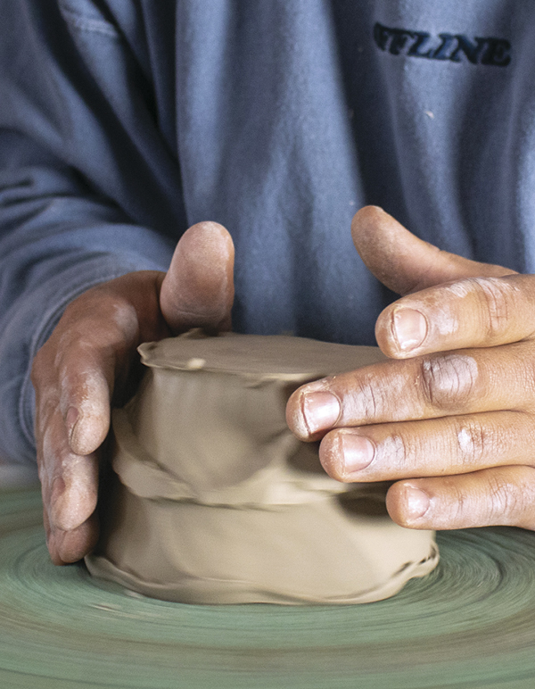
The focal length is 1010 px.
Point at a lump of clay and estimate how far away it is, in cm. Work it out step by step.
Position in the image: (243, 485)
Edge pixels: (131, 402), (390, 594)
Size in pixels = sqrt((390 - 131)^2 + (594 - 402)^2) = 322 px
Physical size ≈ 10.0 cm
Distance from the camera = focal length * physical size / size in pixels = 1010 * 10.0 / 322 = 31.4 cm
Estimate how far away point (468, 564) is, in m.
0.337
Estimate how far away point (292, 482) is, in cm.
30.9
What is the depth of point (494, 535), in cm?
35.9
